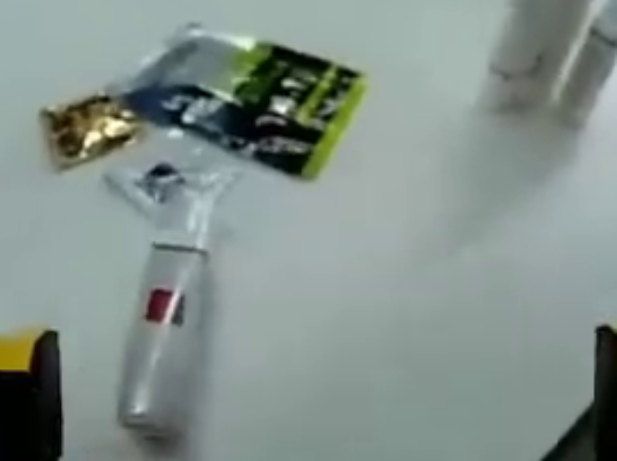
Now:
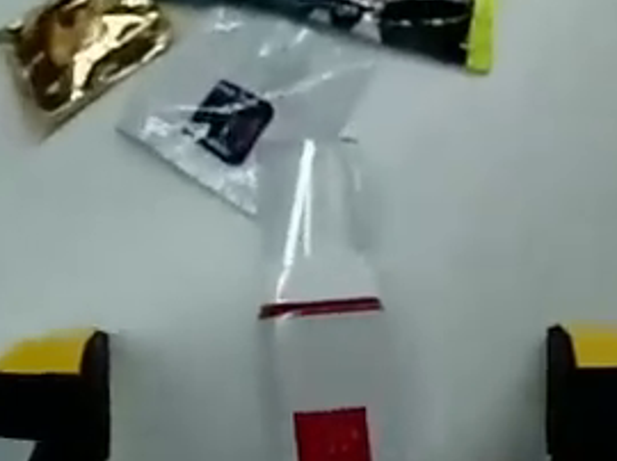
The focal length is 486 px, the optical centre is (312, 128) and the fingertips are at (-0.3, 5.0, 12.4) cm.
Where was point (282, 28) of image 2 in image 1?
[203, 143]
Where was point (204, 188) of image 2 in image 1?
[140, 209]
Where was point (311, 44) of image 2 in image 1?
[216, 154]
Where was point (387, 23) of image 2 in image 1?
[262, 150]
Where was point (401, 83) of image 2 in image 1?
[258, 182]
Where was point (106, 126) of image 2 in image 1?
[97, 173]
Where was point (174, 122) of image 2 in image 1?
[133, 178]
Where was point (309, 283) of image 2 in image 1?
[174, 241]
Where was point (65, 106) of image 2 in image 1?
[75, 158]
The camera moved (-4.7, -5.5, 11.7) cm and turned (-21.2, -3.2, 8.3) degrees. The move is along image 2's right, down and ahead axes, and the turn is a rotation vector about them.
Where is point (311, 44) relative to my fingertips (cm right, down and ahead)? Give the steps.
Same point in image 1: (216, 154)
Lens distortion: small
With the camera's turn undone = (216, 154) rotated by (21.2, 3.2, -8.3) degrees = (232, -17)
Disparity in x = 232 - 311 = -79 px
Pixels from centre = 232 - 312 = -80 px
Depth = (focal length * move right - pixels from centre * move ahead) / disparity = (486 * (-4.7) - (-80) * 11.7) / (-79) = (-2284.2 - (-936)) / (-79) = -1348.2 / (-79) = 17.1 cm
Right of the camera = (x - centre x) * depth / focal length = (311 - 312) * 17.1 / 486 = 0.0 cm
Down from the camera = (y - centre y) * depth / focal length = (44 - 128) * 17.1 / 486 = -3.0 cm
From the fingertips = (right, down, depth) - fingertips = (0.0, -3.0, 17.1) - (-0.3, 5.0, 12.4) = (0.3, -8.0, 4.7) cm
Between the fingers? no
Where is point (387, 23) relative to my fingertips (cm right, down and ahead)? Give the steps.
Same point in image 1: (262, 150)
Lens distortion: small
With the camera's turn undone = (262, 150) rotated by (21.2, 3.2, -8.3) degrees = (278, -29)
Disparity in x = 278 - 387 = -109 px
Pixels from centre = 278 - 312 = -34 px
Depth = (focal length * move right - pixels from centre * move ahead) / disparity = (486 * (-4.7) - (-34) * 11.7) / (-109) = (-2284.2 - (-397.8)) / (-109) = -1886.4 / (-109) = 17.3 cm
Right of the camera = (x - centre x) * depth / focal length = (387 - 312) * 17.3 / 486 = 2.7 cm
Down from the camera = (y - centre y) * depth / focal length = (23 - 128) * 17.3 / 486 = -3.7 cm
From the fingertips = (right, down, depth) - fingertips = (2.7, -3.7, 17.3) - (-0.3, 5.0, 12.4) = (3.0, -8.7, 4.9) cm
Between the fingers? no
